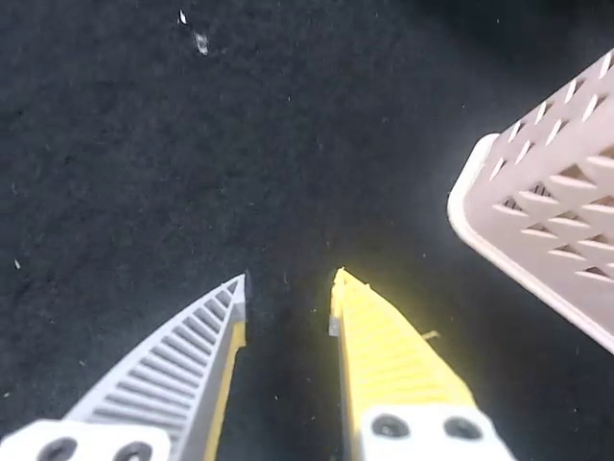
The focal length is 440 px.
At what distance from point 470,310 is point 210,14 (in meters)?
0.190

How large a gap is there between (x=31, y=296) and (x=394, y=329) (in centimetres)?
12.4

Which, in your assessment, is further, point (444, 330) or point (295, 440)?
point (444, 330)

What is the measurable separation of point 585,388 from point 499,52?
197mm

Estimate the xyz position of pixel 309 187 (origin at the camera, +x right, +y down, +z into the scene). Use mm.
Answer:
(6, -17, 201)

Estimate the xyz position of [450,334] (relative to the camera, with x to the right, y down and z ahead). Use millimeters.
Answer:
(70, 49, 197)

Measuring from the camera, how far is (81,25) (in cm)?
19.3

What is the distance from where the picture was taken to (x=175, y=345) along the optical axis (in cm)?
9.7

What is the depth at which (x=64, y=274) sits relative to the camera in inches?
6.21

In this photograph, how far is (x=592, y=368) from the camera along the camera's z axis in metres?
0.214

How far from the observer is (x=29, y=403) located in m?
0.141

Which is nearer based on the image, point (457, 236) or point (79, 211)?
point (79, 211)

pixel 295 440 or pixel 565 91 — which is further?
pixel 565 91

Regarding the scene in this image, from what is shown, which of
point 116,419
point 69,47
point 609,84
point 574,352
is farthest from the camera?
point 574,352

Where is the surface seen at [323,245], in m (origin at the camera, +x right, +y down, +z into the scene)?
(0.013, 0.009, 0.193)

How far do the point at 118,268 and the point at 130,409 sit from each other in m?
0.095

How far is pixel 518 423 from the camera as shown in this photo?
19.2 cm

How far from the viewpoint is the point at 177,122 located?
0.628ft

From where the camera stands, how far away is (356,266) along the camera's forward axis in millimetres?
194

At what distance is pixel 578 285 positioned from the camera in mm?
204

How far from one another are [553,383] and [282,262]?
0.459 ft

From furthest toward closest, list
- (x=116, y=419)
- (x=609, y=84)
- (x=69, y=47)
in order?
1. (x=69, y=47)
2. (x=609, y=84)
3. (x=116, y=419)

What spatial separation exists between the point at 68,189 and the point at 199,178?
5.0 cm
